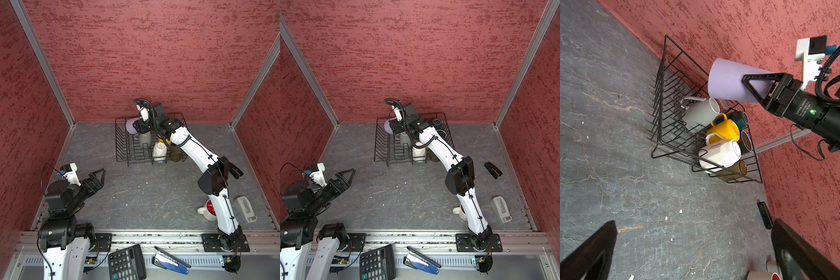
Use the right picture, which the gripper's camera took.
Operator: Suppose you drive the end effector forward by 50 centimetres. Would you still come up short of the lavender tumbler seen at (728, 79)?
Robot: Nope
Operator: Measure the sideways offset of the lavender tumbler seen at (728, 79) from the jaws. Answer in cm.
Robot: Maybe 7.9 centimetres to the right.
